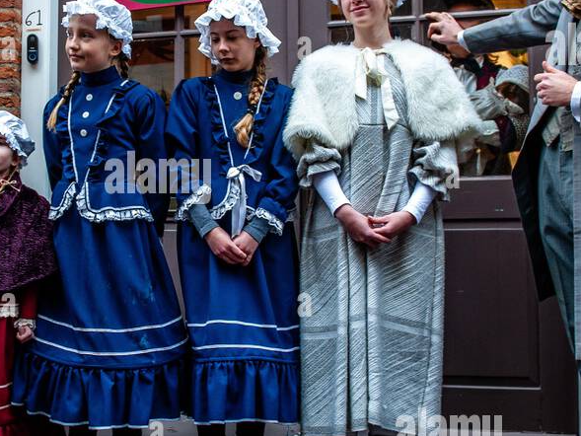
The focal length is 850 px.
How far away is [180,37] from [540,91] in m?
1.99

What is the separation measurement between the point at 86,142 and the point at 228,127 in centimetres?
59

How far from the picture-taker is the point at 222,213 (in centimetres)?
331

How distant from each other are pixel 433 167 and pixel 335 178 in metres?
0.37

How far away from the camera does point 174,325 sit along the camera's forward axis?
339 centimetres

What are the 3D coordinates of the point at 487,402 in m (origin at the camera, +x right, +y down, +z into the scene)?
(0.90, 0.86, 4.15)

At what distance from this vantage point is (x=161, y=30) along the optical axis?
4552 mm

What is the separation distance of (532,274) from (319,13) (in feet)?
5.42

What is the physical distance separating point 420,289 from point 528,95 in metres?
1.29

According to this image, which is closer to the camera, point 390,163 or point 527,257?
point 390,163

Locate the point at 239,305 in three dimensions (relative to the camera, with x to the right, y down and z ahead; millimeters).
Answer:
(-202, 338, 3292)

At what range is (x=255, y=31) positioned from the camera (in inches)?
138

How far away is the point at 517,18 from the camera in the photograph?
11.9 ft

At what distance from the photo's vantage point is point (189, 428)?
4269mm

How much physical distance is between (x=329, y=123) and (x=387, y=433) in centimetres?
124

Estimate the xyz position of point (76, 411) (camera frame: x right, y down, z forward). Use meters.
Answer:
(-0.83, 0.76, 3.21)

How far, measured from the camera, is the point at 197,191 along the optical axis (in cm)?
335

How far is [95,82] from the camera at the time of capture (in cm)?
351

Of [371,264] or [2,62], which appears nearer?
[371,264]

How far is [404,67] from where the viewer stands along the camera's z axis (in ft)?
11.5
